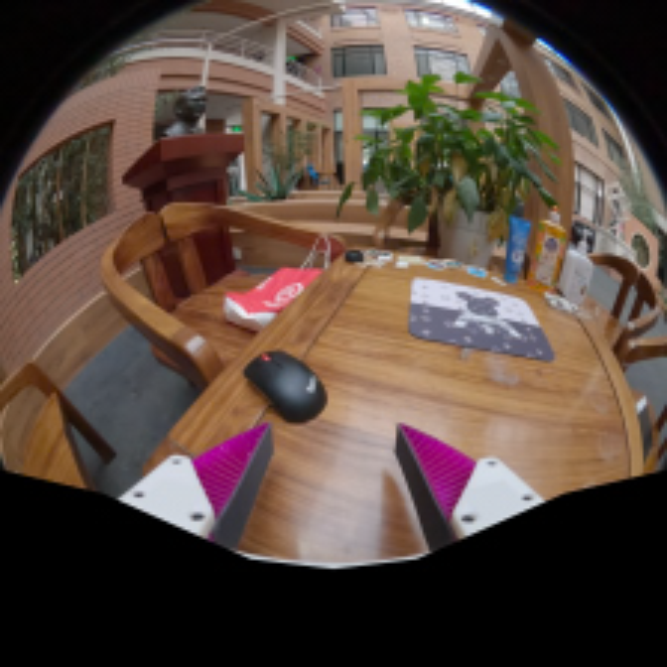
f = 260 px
The depth of the potted plant at pixel column 454, row 165 is 72.6 centimeters.
The dark patterned mouse mat at pixel column 480, row 317 and the black computer mouse at pixel column 287, row 385 differ in depth, and the closer of them is the black computer mouse.
Seen from the camera, the point at column 138, row 299 lies at a depth of 42.6 centimeters.
Comparing the point at column 260, row 311 and the round wooden table at pixel column 373, row 403, the more distant object is the point at column 260, row 311.
Looking at the point at column 198, row 224 and the point at column 534, row 195, the one further back is the point at column 534, row 195.
Behind the point at column 409, row 260, at a greater camera distance, sits the point at column 457, row 195, by 18.0 centimeters.
Measured point to point, the black computer mouse at pixel column 287, row 385 and the dark patterned mouse mat at pixel column 480, row 317 are 32.9 centimeters apart.
